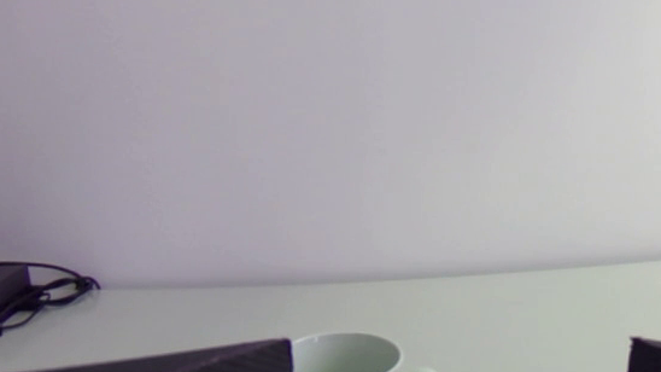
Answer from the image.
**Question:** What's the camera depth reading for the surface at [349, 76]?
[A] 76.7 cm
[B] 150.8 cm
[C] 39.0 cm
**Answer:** A

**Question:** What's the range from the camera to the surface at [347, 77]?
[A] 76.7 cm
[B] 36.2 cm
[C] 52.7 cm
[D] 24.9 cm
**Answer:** A

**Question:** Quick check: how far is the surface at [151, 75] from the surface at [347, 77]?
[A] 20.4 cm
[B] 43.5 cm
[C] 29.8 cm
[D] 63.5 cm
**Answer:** C

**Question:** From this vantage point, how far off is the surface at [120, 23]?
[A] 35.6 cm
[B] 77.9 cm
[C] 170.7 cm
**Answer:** B

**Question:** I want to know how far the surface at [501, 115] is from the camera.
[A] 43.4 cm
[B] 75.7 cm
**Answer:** B

